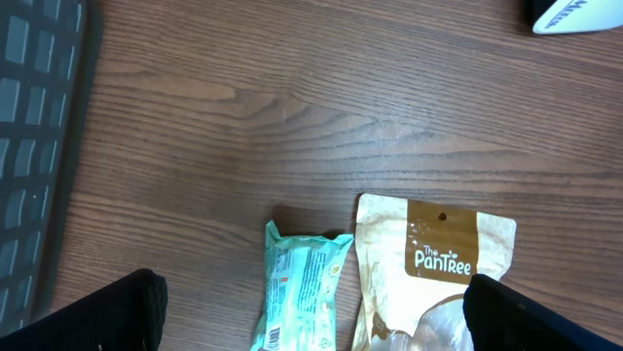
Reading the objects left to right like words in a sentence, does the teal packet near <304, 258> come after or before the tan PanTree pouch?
Before.

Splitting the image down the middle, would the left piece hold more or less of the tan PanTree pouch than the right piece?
Less.

